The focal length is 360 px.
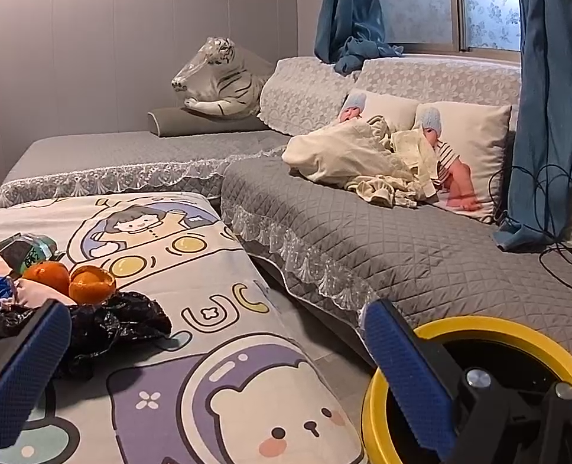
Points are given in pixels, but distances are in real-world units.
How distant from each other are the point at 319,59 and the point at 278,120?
469mm

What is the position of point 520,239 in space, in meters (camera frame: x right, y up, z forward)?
(0.612, -0.036, 0.798)

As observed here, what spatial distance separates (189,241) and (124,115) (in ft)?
6.452

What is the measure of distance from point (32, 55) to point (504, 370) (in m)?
2.474

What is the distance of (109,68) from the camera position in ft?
6.220

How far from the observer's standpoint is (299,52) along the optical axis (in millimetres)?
2540

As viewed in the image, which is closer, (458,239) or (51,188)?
(458,239)

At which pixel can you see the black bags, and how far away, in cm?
[113, 316], 25.8 cm

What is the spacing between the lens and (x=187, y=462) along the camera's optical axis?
191mm

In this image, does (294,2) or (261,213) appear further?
(294,2)

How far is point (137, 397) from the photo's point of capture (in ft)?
0.770

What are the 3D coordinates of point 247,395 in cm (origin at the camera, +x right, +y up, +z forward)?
(-2.5, -12.4, 25.4)

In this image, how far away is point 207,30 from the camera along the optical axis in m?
2.127

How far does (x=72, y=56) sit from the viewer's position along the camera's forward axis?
174.0 centimetres

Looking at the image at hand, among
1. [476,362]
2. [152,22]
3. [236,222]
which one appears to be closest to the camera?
[476,362]

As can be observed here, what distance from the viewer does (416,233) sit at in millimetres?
879

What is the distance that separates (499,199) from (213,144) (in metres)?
1.348

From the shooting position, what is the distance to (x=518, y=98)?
102.3 cm
